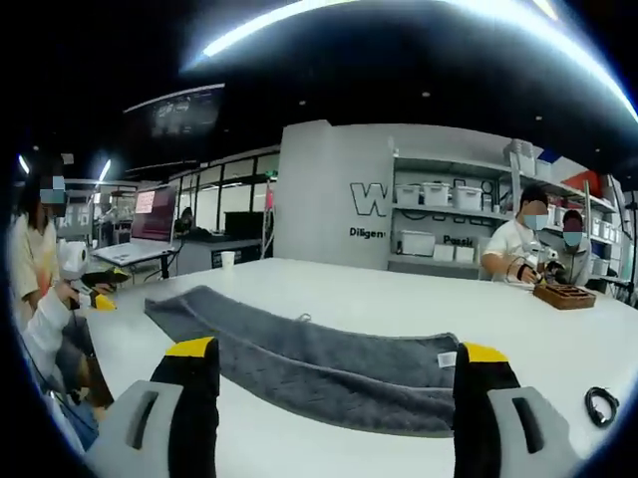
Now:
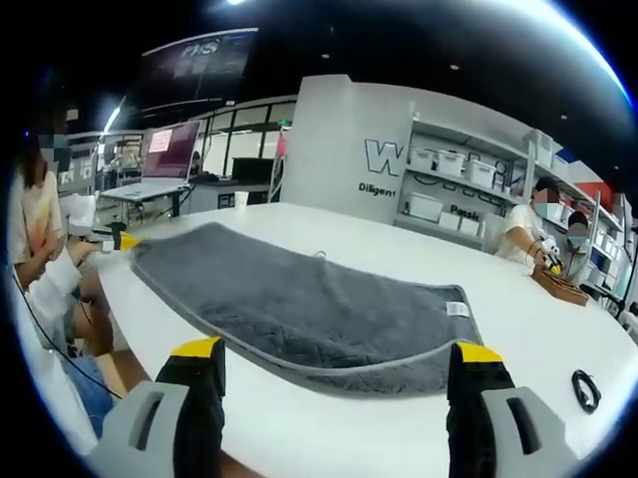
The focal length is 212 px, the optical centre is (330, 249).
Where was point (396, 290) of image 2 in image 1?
[383, 347]
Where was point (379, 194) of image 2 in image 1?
[370, 237]
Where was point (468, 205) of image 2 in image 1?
[460, 232]
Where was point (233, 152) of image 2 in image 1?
[225, 206]
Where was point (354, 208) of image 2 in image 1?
[347, 254]
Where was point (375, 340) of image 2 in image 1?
[357, 408]
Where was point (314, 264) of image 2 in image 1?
[298, 329]
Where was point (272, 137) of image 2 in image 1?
[261, 189]
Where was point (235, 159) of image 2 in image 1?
[227, 213]
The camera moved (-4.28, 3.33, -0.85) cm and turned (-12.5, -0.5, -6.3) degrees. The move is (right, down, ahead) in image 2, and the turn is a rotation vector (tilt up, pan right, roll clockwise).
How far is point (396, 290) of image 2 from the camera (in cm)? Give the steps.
Same point in image 1: (383, 347)
Lens distortion: too large to triangulate
Depth by eye ≈ 40.2 cm
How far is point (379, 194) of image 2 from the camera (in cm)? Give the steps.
Same point in image 1: (370, 237)
Lens distortion: small
Corrected for the turn = (370, 237) rotated by (12.5, 0.5, 6.3) degrees = (377, 194)
Parallax in x = 377 - 379 = -2 px, too small to triangulate
Depth by eye ≈ 277.3 cm
